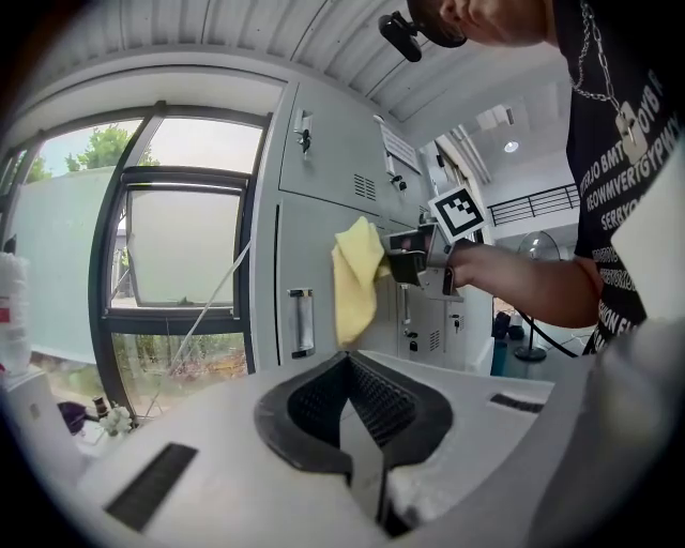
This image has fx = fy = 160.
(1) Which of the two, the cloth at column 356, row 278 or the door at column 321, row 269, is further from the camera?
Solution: The door.
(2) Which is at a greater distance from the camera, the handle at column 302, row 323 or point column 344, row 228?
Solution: Point column 344, row 228.
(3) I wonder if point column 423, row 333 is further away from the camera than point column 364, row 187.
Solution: Yes.
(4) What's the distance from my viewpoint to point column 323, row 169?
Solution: ~32.3 cm.
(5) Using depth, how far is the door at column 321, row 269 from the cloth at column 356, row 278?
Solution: ~7.6 cm.
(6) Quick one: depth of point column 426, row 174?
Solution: ~60.8 cm.
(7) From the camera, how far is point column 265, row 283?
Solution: ~23.9 cm.
